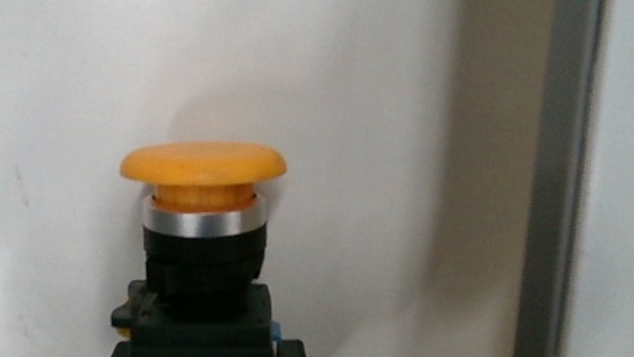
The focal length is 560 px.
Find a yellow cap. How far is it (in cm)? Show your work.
Location: (199, 176)
Edge pixels: (126, 177), (273, 177)
Span in the image = 273 − 126 = 147 px
Real span ≈ 3.4 cm
Depth = focal length × real span ÷ span in the image = 560 × 3.4 ÷ 147 = 13.0 cm
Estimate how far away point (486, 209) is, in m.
0.17
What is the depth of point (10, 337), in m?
0.17
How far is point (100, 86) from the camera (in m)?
0.16
